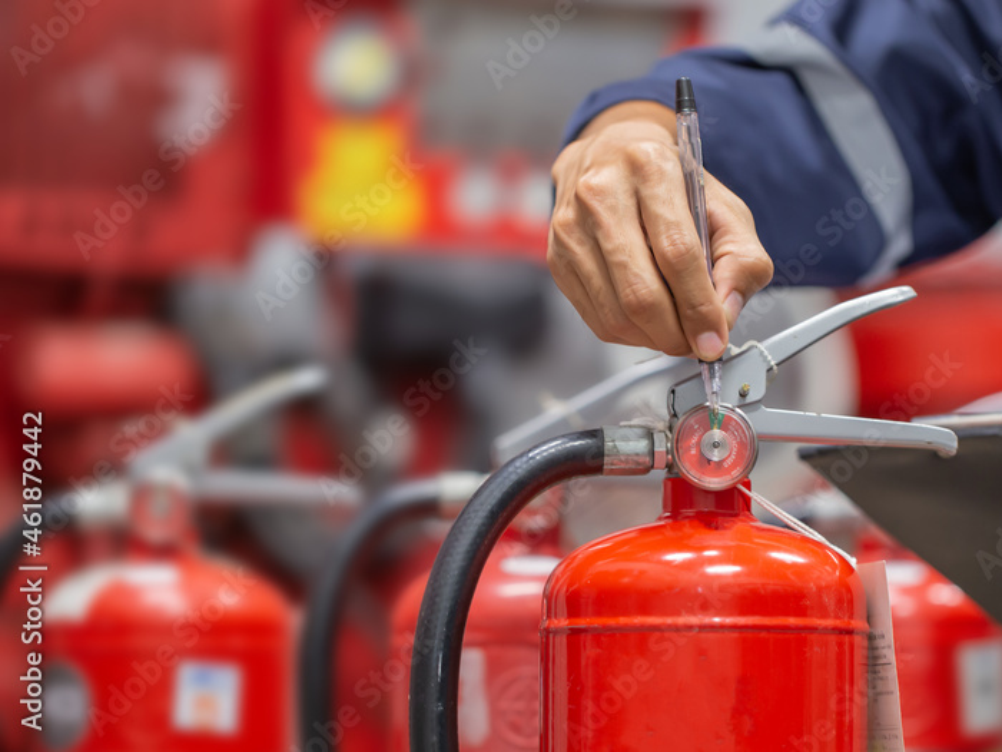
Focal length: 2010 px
What distance is the extinguisher handle lever seen at (809, 424) from the camera at?
0.848 meters.
How far back from the lens is the gauge dial?
0.834 meters.
Can you tell how far the spot at pixel (808, 123) is from the camera?
1.106 meters.
what is distance of the spot at pixel (802, 83) to the camera
1.117 meters.
How far does the spot at pixel (865, 238) lie from the point of view of this shot?
1.121 meters.
Need depth of the spot at pixel (969, 58) from the camera.
1.213 meters.
